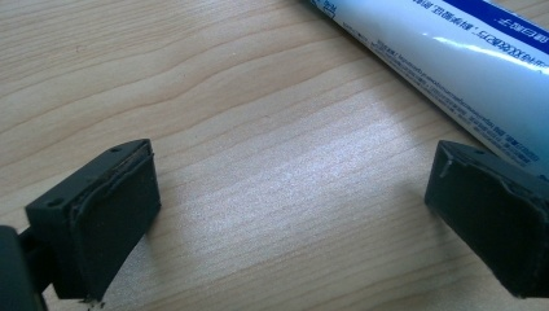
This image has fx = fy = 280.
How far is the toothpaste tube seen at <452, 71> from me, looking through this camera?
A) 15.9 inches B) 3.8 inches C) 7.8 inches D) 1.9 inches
B
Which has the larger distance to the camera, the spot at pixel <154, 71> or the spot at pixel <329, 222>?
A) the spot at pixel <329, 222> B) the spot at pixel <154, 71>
B
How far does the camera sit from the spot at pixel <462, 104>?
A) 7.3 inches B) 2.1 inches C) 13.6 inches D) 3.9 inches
D
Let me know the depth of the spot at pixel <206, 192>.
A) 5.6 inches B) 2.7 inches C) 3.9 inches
C
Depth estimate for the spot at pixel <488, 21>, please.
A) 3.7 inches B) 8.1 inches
A
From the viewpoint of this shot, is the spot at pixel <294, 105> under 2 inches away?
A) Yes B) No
B
